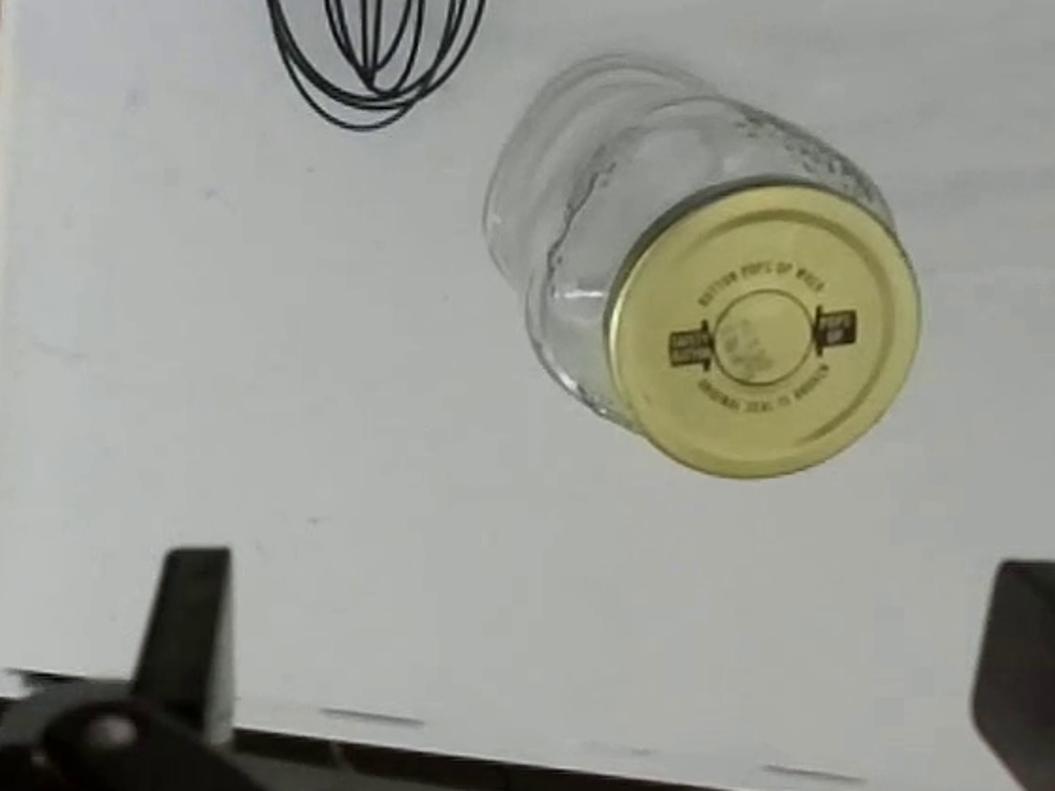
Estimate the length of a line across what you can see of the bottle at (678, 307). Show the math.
Physical size ~ 8.4 cm
Edges: (612, 419), (790, 122)
Size in the image = sqrt((790 - 612)**2 + (419 - 122)**2) = 346 px
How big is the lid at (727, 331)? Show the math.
Physical size ~ 6.7 cm
Edges: (609, 331), (918, 331)
Size in the image = 918 - 609 = 309 px
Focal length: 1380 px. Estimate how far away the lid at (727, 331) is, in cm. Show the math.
Distance from the camera = focal length * physical size / size in the image = 1380 * 6.7 / 309 = 29.9 cm
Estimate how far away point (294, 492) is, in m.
0.505
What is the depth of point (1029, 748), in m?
0.149
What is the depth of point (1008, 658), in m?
0.154
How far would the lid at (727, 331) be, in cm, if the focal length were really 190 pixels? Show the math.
Distance from the camera = focal length * physical size / size in the image = 190 * 6.7 / 309 = 4.1 cm
